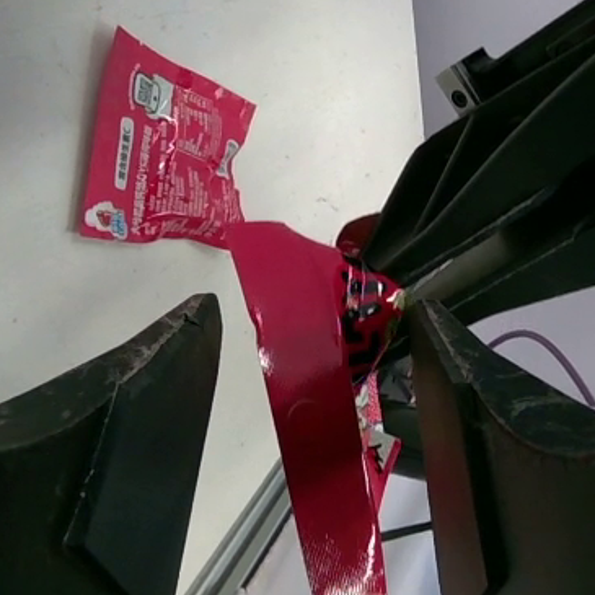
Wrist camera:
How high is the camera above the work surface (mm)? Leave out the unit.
212
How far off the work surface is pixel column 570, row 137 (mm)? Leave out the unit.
196
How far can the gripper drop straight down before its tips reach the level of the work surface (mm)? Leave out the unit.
144
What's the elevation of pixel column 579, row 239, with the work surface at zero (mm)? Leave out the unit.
199
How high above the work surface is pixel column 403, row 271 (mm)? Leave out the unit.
159
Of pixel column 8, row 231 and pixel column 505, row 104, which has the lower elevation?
pixel column 8, row 231
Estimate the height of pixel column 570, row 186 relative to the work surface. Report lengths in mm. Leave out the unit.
196
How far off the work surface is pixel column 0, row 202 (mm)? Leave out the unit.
0
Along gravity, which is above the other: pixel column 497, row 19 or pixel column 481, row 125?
pixel column 481, row 125
